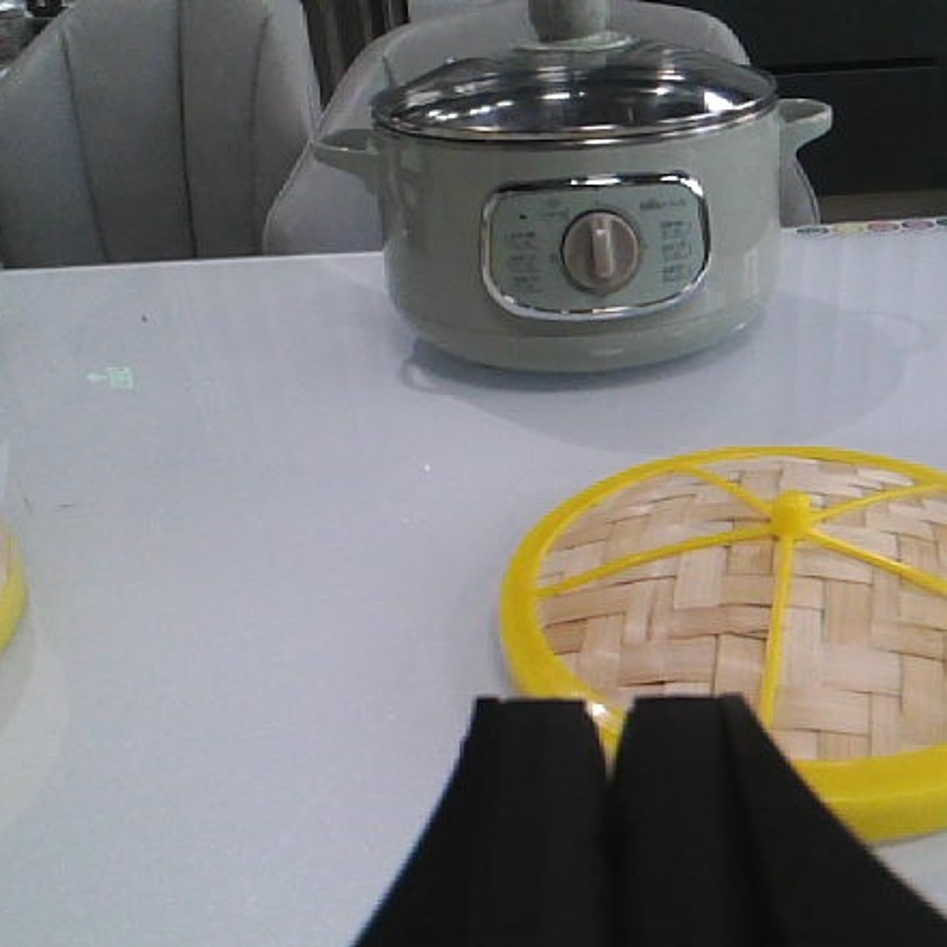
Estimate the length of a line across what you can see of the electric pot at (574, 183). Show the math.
Actual size: about 24.9 cm
Edges: (372, 110), (772, 283)
Apparent size = sqrt((772 - 372)^2 + (283 - 110)^2) = 436 px
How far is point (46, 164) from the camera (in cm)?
138.5
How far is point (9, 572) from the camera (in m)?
0.429
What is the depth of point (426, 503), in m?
0.501
